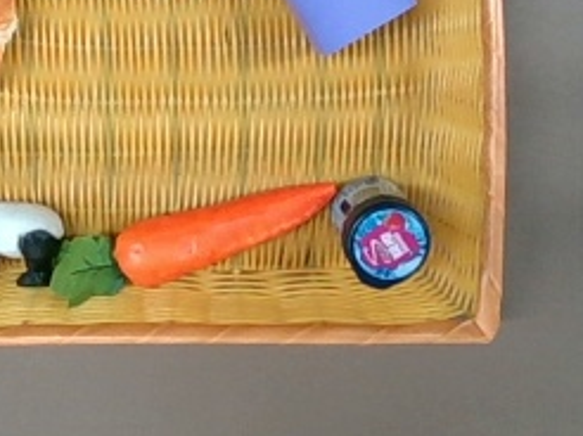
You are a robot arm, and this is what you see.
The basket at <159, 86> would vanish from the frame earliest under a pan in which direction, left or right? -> right
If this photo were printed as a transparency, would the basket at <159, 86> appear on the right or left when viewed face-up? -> left
